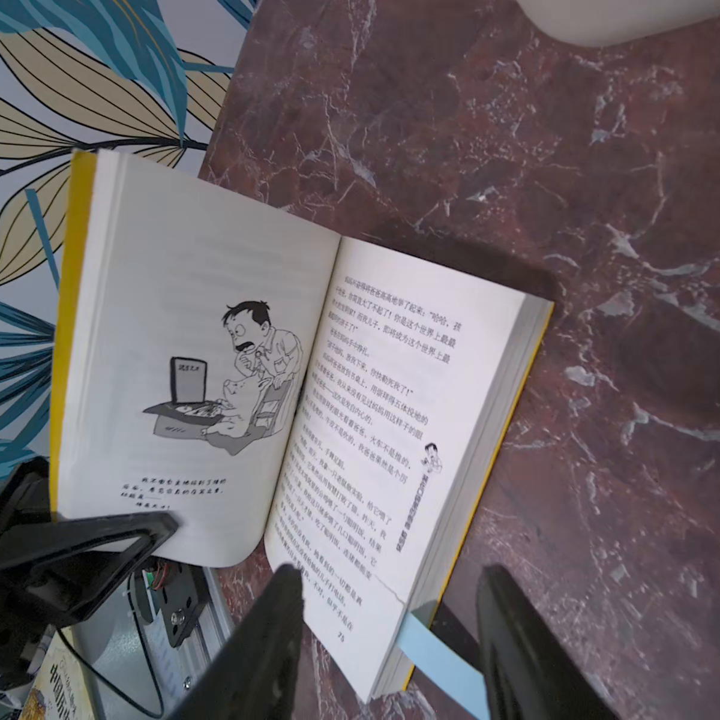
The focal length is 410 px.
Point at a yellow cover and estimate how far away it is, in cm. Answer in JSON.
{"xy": [83, 163], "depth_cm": 15.6}
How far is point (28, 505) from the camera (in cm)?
22.3
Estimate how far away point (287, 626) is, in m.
0.082
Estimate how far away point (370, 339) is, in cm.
22.6
